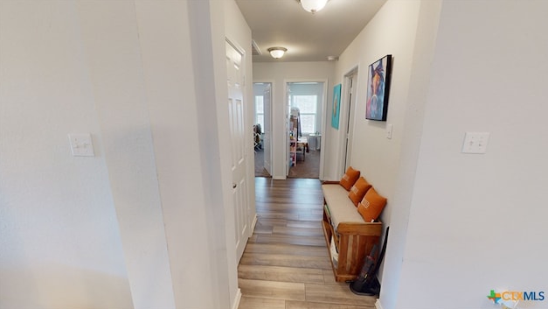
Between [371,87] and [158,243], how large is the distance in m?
2.02

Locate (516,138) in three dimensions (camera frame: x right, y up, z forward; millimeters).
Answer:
(1226, 80, 998)

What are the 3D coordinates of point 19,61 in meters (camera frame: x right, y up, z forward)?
(-1.15, 0.42, 0.92)

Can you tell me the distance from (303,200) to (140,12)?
3089mm

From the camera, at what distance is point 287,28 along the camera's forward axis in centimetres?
226

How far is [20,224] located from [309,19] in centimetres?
266

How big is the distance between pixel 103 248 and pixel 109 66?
3.30ft

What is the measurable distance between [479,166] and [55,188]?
222cm

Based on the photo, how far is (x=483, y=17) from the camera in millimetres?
904

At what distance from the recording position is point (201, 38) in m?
0.98

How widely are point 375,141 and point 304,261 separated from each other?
4.48 feet

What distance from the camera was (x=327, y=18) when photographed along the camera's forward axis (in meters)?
2.02

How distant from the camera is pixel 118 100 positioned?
0.74m

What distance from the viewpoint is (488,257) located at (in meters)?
1.17

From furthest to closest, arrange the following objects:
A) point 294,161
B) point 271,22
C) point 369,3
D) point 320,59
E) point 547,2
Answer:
point 294,161
point 320,59
point 271,22
point 369,3
point 547,2

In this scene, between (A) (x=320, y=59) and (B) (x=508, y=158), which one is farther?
(A) (x=320, y=59)

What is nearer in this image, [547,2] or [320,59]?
[547,2]

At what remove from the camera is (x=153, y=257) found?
33.8 inches

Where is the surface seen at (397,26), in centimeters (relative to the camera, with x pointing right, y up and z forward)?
(92, 95, 149)

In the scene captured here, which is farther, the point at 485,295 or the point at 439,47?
the point at 485,295

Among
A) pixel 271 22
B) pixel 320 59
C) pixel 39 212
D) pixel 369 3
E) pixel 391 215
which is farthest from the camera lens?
pixel 320 59

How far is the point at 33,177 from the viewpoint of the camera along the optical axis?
104cm

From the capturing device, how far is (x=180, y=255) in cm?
93
